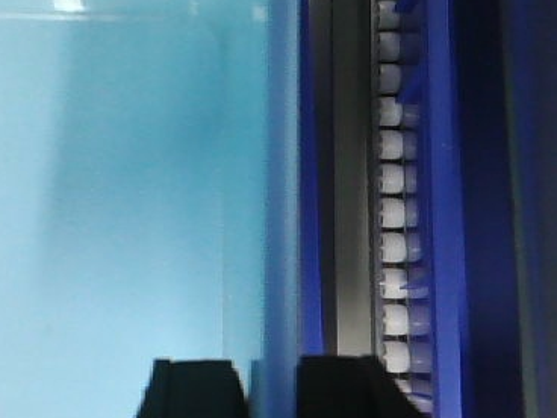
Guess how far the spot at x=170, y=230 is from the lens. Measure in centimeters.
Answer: 21.9 centimeters
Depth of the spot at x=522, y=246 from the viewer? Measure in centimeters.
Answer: 19.8 centimeters
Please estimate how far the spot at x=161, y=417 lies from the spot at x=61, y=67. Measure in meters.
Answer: 0.156 meters
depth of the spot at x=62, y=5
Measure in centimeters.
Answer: 23.0 centimeters
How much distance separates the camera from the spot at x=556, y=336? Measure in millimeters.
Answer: 190 millimeters
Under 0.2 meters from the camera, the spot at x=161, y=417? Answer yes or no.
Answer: Yes
